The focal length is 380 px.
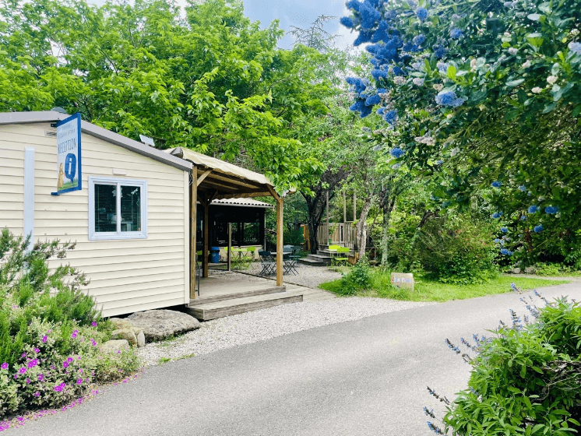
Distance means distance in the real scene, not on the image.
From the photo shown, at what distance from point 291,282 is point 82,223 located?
7103 mm

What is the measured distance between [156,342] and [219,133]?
21.1 ft

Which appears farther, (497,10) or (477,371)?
(477,371)

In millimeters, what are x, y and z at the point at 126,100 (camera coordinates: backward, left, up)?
(-10602, 4600, 3311)

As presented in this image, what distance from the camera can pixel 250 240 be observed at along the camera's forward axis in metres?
19.9

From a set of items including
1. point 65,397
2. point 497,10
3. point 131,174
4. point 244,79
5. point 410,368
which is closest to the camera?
point 497,10

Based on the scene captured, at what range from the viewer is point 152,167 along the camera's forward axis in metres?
7.70

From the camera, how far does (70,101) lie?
10.8 m

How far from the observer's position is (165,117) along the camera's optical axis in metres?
10.3

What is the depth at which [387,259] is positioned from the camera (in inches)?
552

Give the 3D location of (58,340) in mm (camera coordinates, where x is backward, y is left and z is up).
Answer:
(-4418, 2709, -1434)

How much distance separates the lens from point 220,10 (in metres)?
14.5

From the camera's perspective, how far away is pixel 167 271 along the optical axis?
7.84 metres

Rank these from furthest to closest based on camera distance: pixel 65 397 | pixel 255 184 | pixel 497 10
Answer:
pixel 255 184
pixel 65 397
pixel 497 10

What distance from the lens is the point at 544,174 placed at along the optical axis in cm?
229

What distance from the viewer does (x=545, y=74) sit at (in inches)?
68.2

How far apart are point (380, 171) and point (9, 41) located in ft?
41.0

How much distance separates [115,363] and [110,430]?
1408mm

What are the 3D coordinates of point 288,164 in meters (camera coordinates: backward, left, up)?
(-10.32, 0.05, 1.46)

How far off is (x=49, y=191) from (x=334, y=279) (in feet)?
30.9

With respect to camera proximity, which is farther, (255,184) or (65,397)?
(255,184)

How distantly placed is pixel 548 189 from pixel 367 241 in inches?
675

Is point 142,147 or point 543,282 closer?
point 142,147
